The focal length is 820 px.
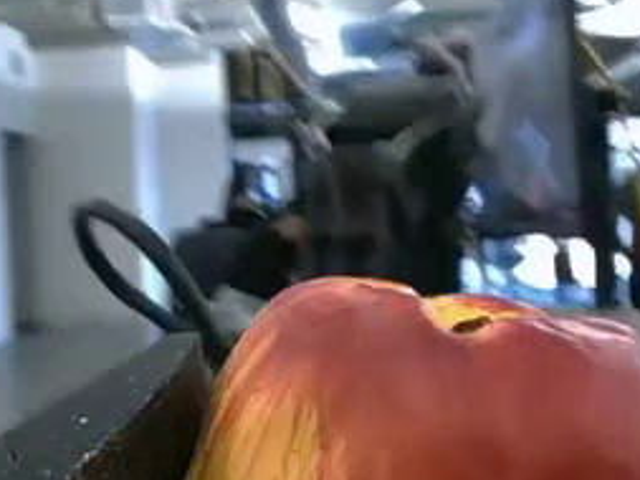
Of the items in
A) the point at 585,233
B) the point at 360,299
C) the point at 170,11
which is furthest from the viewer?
the point at 170,11

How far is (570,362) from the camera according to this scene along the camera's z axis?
88 mm

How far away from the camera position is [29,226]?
18.293ft

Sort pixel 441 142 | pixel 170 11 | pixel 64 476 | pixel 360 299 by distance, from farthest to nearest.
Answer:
pixel 170 11, pixel 441 142, pixel 360 299, pixel 64 476

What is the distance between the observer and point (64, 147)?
18.084ft

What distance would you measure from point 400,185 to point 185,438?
304 mm

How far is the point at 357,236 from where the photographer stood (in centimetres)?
36.9

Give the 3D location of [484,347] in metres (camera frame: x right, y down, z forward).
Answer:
(0.018, 0.012, 0.088)

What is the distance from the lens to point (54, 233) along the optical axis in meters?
5.563

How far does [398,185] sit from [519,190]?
29.23 inches

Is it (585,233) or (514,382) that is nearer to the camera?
(514,382)

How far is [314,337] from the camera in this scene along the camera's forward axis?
89 millimetres

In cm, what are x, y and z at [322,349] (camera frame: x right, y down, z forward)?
(0.0, 1.2, 8.7)

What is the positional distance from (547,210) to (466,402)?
963 millimetres

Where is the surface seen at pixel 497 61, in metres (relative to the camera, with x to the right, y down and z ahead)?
(0.267, -0.267, 1.199)

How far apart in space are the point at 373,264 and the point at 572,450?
28.7cm

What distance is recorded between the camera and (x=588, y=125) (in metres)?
0.919

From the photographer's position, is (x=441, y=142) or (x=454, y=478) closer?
(x=454, y=478)

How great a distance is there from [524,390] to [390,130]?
354 millimetres

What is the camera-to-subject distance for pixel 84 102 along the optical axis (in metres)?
5.483

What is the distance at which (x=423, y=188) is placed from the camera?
1.354ft

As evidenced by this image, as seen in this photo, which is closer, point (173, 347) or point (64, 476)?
point (64, 476)
